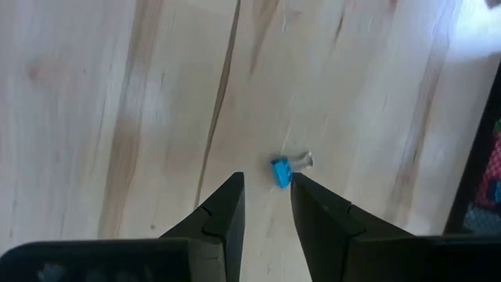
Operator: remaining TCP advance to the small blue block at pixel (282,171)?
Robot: 0.026m or so.
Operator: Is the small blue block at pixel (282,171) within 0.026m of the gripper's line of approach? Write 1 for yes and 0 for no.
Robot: 1
